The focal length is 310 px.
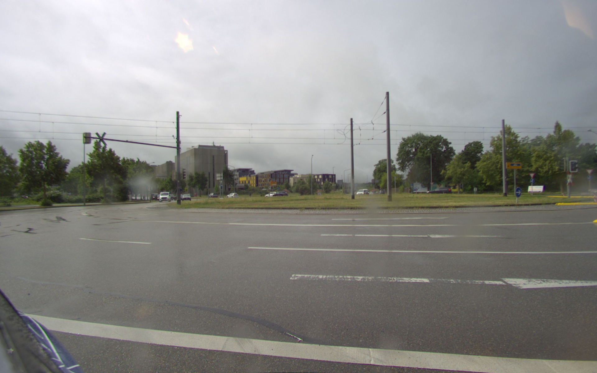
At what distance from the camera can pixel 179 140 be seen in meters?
29.6

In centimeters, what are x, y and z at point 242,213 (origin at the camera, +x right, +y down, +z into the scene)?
(-288, 151, 1740)

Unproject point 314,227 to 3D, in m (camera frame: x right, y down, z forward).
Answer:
(0.72, 1.42, 10.91)

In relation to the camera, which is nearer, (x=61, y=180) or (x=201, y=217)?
(x=201, y=217)

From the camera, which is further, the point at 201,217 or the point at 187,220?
the point at 201,217

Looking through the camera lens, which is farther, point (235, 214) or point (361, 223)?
point (235, 214)

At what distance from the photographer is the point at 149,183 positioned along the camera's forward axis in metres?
79.0

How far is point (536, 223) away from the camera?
34.5 ft

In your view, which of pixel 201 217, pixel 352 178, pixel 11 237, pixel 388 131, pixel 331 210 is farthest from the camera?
pixel 352 178

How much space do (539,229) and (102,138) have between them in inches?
1203

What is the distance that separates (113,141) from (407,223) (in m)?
26.1

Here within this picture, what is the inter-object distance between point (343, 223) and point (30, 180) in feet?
156

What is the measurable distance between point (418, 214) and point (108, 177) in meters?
54.5

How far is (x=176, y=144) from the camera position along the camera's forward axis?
1081 inches

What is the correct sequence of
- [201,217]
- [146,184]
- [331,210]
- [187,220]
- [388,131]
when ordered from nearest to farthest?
[187,220] → [201,217] → [331,210] → [388,131] → [146,184]

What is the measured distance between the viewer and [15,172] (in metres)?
45.1

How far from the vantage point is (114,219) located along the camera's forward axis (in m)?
16.9

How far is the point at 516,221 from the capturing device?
11.0 m

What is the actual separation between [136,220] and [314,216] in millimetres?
9091

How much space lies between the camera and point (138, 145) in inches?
1108

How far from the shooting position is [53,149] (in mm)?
43632

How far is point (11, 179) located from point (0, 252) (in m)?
50.1

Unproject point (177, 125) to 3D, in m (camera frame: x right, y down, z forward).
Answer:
(-11.06, -5.53, 29.46)
